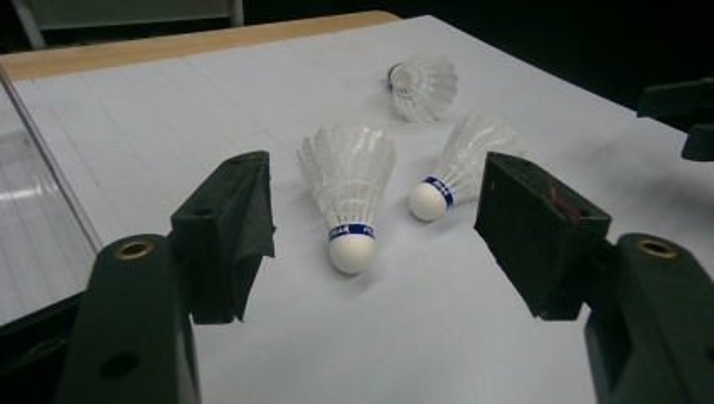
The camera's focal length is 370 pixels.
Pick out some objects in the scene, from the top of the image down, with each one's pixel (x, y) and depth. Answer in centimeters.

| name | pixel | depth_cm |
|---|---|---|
| white shuttlecock | [423, 88] | 34.7 |
| white shuttlecock | [347, 170] | 20.7 |
| white shuttlecock | [457, 177] | 23.9 |

